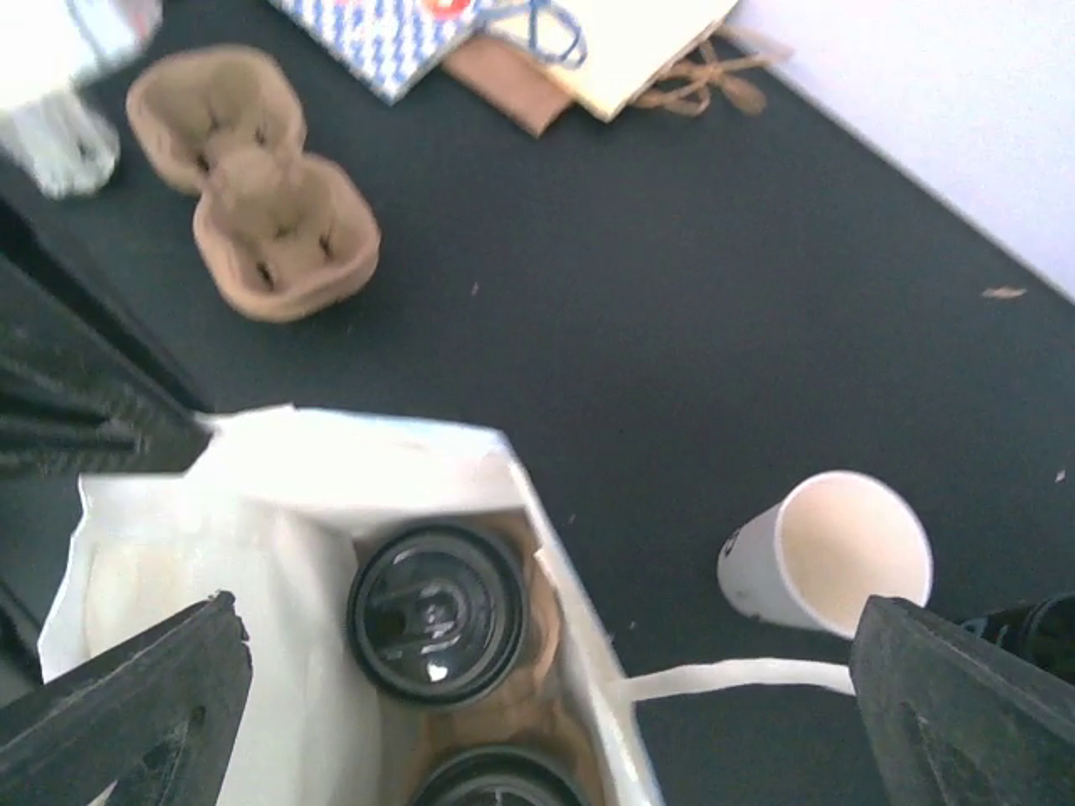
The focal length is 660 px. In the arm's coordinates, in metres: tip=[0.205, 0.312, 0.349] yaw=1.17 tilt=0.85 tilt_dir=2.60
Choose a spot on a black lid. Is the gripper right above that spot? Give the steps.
Black lid: pixel (439, 608)
Spot straight below the gripper: (467, 659)
Gap right in the image ≈ -0.014 m
Gap up in the image ≈ 0.023 m
Image right, in the arm's axes = (cos(yaw), sin(yaw)) = (cos(1.17), sin(1.17)) = (0.390, 0.921)
Image up, in the arm's axes = (-sin(yaw), cos(yaw)) = (-0.921, 0.390)
Move = gap right × image right + gap up × image up = -0.014 × (0.390, 0.921) + 0.023 × (-0.921, 0.390) = (-0.027, -0.004) m
New position = tip + move = (0.205, 0.312) + (-0.027, -0.004) = (0.178, 0.308) m
Distance to move = √((-0.027)² + (-0.004)²) = 0.027 m
Lined up (within 0.02 m)? 0.027 ≥ 0.02, so no
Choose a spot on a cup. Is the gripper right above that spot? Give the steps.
Cup: pixel (842, 541)
Spot straight below the gripper: (467, 659)
Gap right in the image ≈ 0.217 m
Gap up in the image ≈ 0.066 m
Image right, in the arm's axes = (cos(yaw), sin(yaw)) = (cos(1.17), sin(1.17)) = (0.390, 0.921)
Image up, in the arm's axes = (-sin(yaw), cos(yaw)) = (-0.921, 0.390)
Move = gap right × image right + gap up × image up = 0.217 × (0.390, 0.921) + 0.066 × (-0.921, 0.390) = (0.024, 0.226) m
New position = tip + move = (0.205, 0.312) + (0.024, 0.226) = (0.229, 0.538) m
Distance to move = √(0.024² + 0.226²) = 0.227 m
Lined up (within 0.02 m)? 0.227 ≥ 0.02, so no
